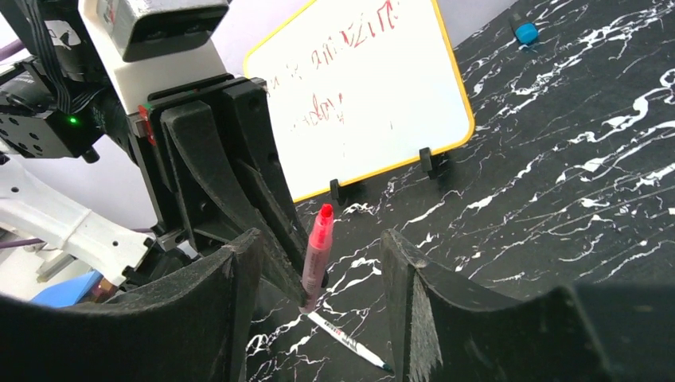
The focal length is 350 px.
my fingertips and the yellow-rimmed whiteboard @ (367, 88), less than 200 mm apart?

no

